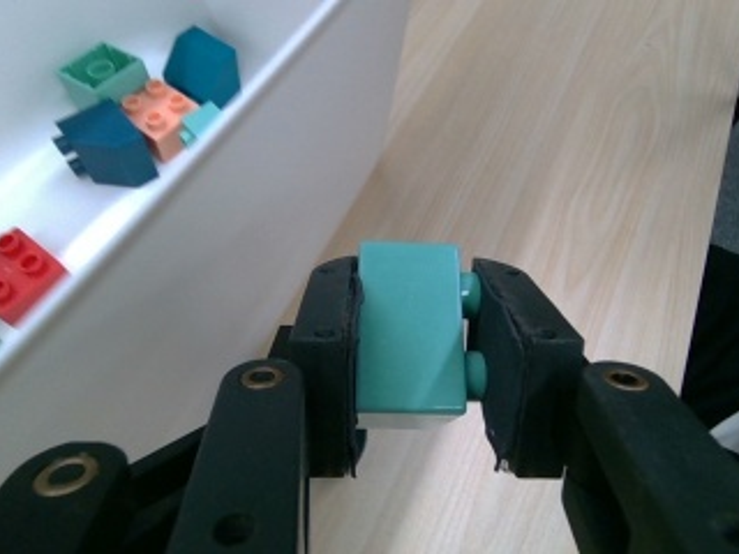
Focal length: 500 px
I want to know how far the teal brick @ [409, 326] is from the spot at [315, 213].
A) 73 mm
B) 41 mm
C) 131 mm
C
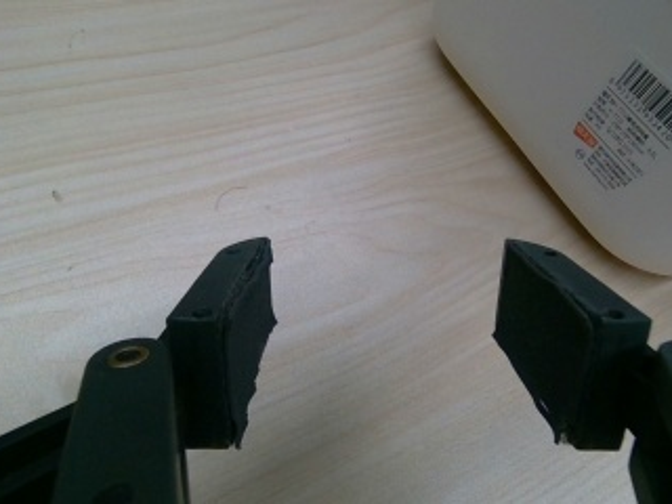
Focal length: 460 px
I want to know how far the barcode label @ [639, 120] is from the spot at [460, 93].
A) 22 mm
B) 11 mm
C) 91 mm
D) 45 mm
C
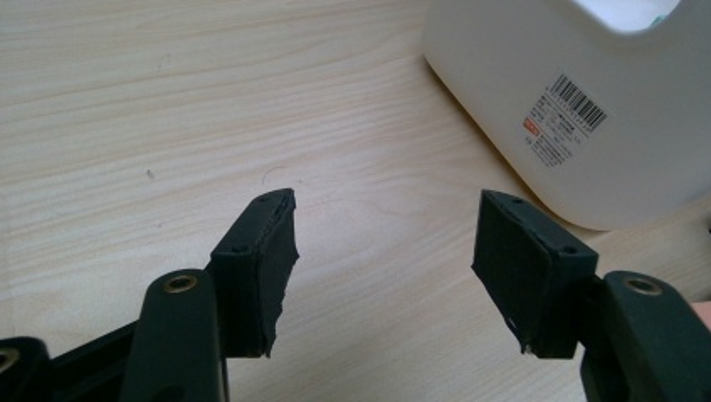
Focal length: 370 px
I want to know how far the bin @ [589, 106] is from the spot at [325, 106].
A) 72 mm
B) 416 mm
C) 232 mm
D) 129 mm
D
